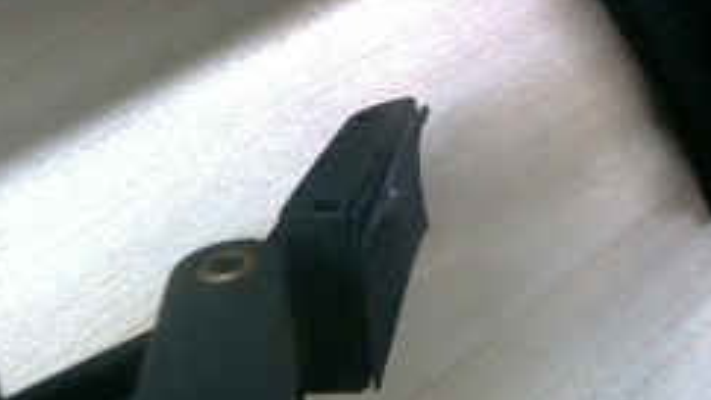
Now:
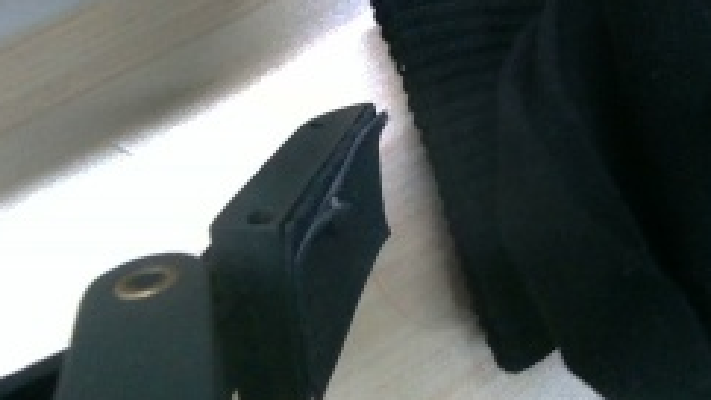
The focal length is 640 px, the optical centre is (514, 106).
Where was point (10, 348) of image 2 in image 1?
[217, 192]
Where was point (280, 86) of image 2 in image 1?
out of view
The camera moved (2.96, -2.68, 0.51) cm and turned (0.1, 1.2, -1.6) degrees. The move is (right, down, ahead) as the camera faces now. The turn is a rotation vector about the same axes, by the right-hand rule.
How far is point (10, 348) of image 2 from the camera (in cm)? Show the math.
Match in image 1: (217, 192)
Lens distortion: small
With the camera's turn undone = (217, 192) rotated by (-0.1, -1.2, 1.6) degrees = (198, 185)
Disparity in x = 198 − 10 = 188 px
Pixels from centre = 198 − 514 = -316 px
Depth = (focal length × move right − pixels from centre × move ahead) / disparity = (640 × 2.96 − (-316) × 0.51) / 188 = (1894.4 − (-161.16)) / 188 = 2055.56 / 188 = 10.9 cm
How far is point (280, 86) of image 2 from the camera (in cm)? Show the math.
Match in image 1: out of view, so can't triangulate
Depth by eye ≈ 12.3 cm
